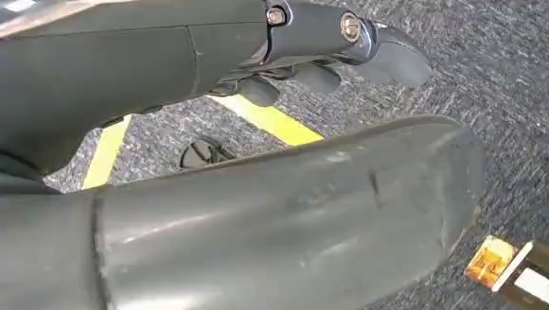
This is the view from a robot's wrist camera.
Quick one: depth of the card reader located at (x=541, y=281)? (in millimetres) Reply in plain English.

The card reader located at (x=541, y=281) appears at a camera distance of 592 millimetres.

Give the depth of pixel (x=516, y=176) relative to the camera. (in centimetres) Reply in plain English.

The distance from the camera to pixel (x=516, y=176) is 58.1 centimetres.

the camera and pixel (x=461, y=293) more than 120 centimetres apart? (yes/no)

no

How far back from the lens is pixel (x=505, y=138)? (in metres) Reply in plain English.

Measured from the camera, pixel (x=505, y=138) is 0.576 metres away.

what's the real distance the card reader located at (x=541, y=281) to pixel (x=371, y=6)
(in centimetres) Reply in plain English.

Between the card reader located at (x=541, y=281) and pixel (x=371, y=6), the distance is 51.3 centimetres.

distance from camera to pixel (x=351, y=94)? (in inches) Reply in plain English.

Looking through the camera, pixel (x=351, y=94) is about 25.3 inches away.

